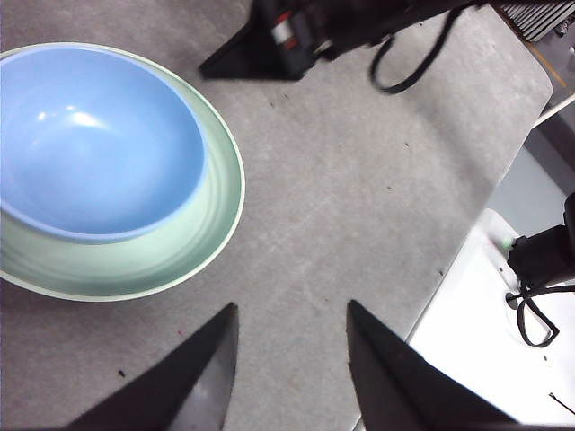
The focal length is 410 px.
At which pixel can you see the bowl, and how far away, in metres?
(90, 145), 0.284 metres

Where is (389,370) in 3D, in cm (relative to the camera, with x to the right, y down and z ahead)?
(1.9, 3.1, 8.2)

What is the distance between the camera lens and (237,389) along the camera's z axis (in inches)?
11.43

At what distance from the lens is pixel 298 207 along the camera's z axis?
1.250 feet

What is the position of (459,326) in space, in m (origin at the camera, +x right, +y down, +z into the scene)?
(0.170, 0.114, 0.421)

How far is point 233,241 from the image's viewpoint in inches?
13.21

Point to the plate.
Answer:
(211, 215)

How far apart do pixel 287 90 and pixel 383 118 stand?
0.435ft

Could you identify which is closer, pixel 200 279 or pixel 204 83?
pixel 200 279

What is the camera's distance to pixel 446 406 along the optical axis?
7.0 cm

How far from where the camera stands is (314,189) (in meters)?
0.399

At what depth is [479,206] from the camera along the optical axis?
20.63 inches

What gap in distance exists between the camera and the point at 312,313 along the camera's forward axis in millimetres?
344

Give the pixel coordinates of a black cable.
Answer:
(531, 314)

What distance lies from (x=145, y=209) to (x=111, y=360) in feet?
0.325

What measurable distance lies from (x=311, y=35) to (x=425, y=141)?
25.7 cm

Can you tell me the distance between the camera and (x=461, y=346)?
1.350ft

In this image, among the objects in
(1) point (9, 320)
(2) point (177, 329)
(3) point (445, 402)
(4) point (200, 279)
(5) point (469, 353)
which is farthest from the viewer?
(5) point (469, 353)

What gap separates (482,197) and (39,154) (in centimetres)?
49.0

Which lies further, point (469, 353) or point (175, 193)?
point (469, 353)
